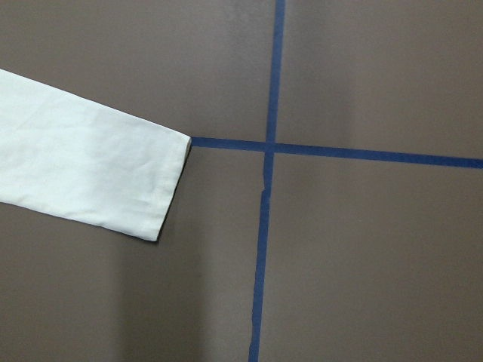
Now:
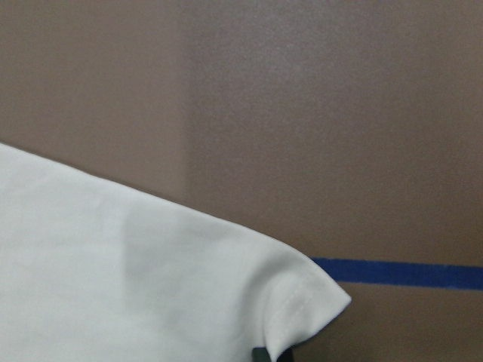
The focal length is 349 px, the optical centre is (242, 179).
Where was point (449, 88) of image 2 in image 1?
[233, 65]
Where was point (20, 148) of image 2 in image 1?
[50, 85]
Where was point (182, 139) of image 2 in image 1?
[121, 83]
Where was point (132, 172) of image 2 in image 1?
[100, 96]
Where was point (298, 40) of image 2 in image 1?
[172, 42]
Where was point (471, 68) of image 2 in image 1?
[243, 57]
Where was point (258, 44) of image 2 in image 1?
[155, 43]
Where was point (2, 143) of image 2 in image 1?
[42, 83]
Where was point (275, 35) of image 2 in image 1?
[162, 40]
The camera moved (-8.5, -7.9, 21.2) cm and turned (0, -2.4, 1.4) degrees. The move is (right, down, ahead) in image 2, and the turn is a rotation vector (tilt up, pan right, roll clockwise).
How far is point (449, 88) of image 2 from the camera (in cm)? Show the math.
Match in image 1: (233, 65)
Lens distortion: small
With the camera's turn undone = (233, 65) rotated by (0, 2.4, -1.4) degrees = (245, 65)
Disparity in x = 245 - 449 = -204 px
Pixels from centre = 245 - 242 = 3 px
Depth = (focal length · move right - pixels from centre · move ahead) / disparity = (349 · (-8.5) - 3 · 21.2) / (-204) = (-2966.5 - 63.6) / (-204) = -3030.1 / (-204) = 14.9 cm
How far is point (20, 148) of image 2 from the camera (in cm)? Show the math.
Match in image 1: (50, 85)
Lens distortion: small
With the camera's turn undone = (50, 85) rotated by (0, 2.4, -1.4) degrees = (66, 91)
Disparity in y = 91 - 148 = -57 px
Pixels from centre = 91 - 179 = -88 px
Depth = (focal length · move down - pixels from centre · move ahead) / disparity = (349 · (-7.9) - (-88) · 21.2) / (-57) = (-2757.1 - (-1865.6)) / (-57) = -891.5 / (-57) = 15.6 cm
